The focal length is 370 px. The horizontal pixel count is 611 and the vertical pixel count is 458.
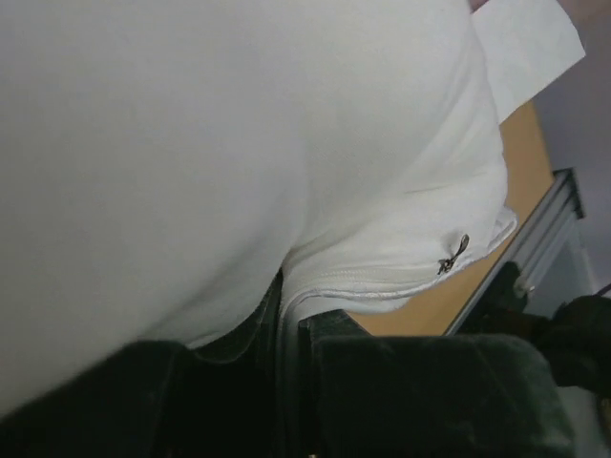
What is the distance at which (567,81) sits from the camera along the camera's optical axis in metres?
0.489

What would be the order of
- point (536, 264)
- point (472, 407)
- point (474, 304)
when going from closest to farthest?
point (472, 407)
point (474, 304)
point (536, 264)

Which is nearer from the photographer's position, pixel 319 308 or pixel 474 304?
pixel 319 308

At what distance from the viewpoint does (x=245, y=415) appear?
61 mm

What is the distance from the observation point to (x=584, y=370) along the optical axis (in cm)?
32.2

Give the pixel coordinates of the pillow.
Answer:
(209, 134)

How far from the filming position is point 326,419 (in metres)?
0.032

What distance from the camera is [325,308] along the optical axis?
100mm

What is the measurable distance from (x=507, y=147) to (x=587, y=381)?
27.8 centimetres

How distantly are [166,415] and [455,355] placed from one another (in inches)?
1.09

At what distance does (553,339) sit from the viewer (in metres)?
0.340

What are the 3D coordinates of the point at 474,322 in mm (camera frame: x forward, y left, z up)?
(426, -191, -102)

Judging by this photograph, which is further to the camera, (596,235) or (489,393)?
(596,235)

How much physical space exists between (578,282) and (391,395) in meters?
0.730

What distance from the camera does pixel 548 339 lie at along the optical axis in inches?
13.52

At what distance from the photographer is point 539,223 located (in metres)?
0.525

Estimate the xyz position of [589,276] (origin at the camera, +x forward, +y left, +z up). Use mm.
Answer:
(632, -482, -72)

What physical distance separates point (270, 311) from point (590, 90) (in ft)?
1.888
